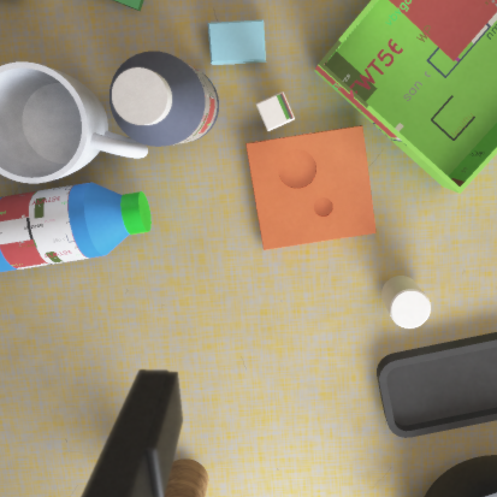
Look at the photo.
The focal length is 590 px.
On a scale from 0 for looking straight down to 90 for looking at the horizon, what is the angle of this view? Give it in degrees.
12
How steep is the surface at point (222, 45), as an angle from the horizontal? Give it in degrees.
0
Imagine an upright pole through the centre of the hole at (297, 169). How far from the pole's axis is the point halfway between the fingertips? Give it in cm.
2.4
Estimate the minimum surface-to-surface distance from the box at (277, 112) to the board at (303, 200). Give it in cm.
0.7
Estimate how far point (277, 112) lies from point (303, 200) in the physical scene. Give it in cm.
8.9
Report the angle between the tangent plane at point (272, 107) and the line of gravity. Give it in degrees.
90
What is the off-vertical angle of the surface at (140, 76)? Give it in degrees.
90
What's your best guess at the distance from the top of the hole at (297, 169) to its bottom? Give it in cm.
0.3
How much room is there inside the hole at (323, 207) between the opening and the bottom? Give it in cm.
0.3
